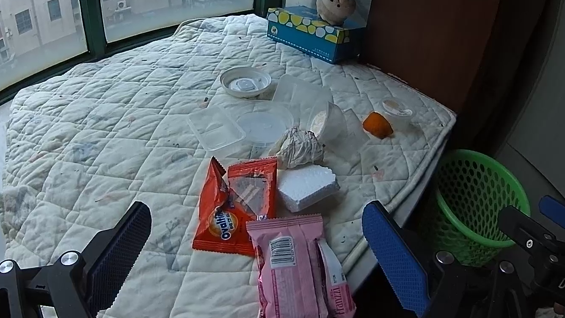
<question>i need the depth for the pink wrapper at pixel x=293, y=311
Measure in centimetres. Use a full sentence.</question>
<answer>The distance between the lens and the pink wrapper at pixel x=293, y=311 is 17.3 cm.</answer>
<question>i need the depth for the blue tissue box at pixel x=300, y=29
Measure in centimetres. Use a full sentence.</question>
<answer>The distance between the lens and the blue tissue box at pixel x=300, y=29 is 59.6 cm.</answer>
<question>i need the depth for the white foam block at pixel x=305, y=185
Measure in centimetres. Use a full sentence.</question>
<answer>The distance between the lens and the white foam block at pixel x=305, y=185 is 26.9 cm.</answer>
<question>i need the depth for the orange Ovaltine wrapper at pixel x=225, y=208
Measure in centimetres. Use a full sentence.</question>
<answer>The distance between the lens and the orange Ovaltine wrapper at pixel x=225, y=208 is 26.3 cm.</answer>
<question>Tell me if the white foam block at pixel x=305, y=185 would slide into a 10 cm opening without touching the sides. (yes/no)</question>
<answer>yes</answer>
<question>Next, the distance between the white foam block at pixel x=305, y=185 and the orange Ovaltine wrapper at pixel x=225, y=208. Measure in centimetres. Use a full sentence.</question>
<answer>In the real scene, the white foam block at pixel x=305, y=185 and the orange Ovaltine wrapper at pixel x=225, y=208 are separated by 8.8 cm, point to point.</answer>
